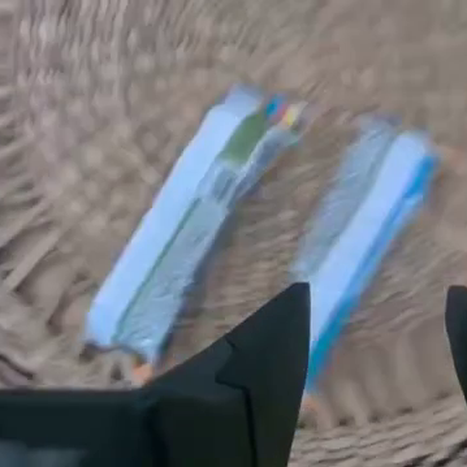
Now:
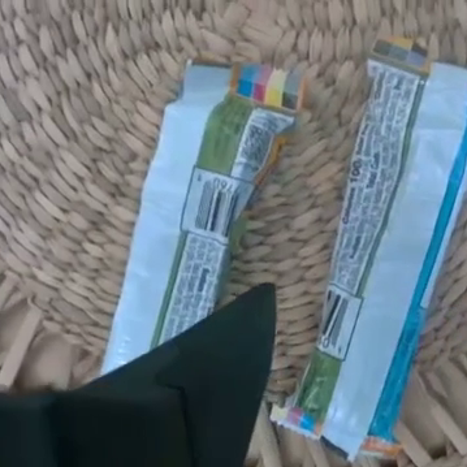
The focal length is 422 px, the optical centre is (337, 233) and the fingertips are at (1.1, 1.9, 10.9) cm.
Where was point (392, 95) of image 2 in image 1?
[369, 143]
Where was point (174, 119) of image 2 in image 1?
[213, 118]
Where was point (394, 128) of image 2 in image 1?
[363, 165]
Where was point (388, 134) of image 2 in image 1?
[358, 169]
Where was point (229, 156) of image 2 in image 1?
[244, 156]
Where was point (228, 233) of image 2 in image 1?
[230, 207]
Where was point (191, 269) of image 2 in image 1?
[194, 228]
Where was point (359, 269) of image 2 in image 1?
[316, 261]
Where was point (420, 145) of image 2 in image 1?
[378, 182]
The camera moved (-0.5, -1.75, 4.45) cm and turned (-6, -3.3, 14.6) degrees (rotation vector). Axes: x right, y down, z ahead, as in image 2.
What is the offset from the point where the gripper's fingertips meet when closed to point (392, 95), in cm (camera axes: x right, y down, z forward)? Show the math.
Match in image 1: (369, 143)
Lens distortion: small
Without the rotation = (369, 143) rotated by (6, 3.3, -14.6) degrees = (364, 87)
Parallax in x = 364 − 392 = -28 px
Pixels from centre = 364 − 337 = 27 px
Depth = (focal length × move right − pixels from centre × move ahead) / parallax = (422 × (-0.5) − 27 × 4.45) / (-28) = (-211 − 120.15) / (-28) = -331.15 / (-28) = 11.8 cm
Right of the camera = (x − centre x) × depth / focal length = (392 − 337) × 11.8 / 422 = 1.5 cm
Down from the camera = (y − centre y) × depth / focal length = (95 − 233) × 11.8 / 422 = -3.9 cm
From the fingertips = (right, down, depth) − fingertips = (1.5, -3.9, 11.8) − (1.1, 1.9, 10.9) = (0.4, -5.8, 0.9) cm
Between the fingers? no
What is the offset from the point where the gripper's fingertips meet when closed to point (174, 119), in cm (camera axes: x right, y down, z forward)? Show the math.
Match in image 1: (213, 118)
Lens distortion: small
Without the rotation = (213, 118) rotated by (6, 3.3, -14.6) degrees = (205, 105)
Parallax in x = 205 − 174 = 31 px
Pixels from centre = 205 − 337 = -132 px
Depth = (focal length × move right − pixels from centre × move ahead) / parallax = (422 × (-0.5) − (-132) × 4.45) / 31 = (-211 − (-587.4)) / 31 = 376.4 / 31 = 12.1 cm
Right of the camera = (x − centre x) × depth / focal length = (174 − 337) × 12.1 / 422 = -4.7 cm
Down from the camera = (y − centre y) × depth / focal length = (119 − 233) × 12.1 / 422 = -3.3 cm
From the fingertips = (right, down, depth) − fingertips = (-4.7, -3.3, 12.1) − (1.1, 1.9, 10.9) = (-5.8, -5.2, 1.2) cm
Between the fingers? no
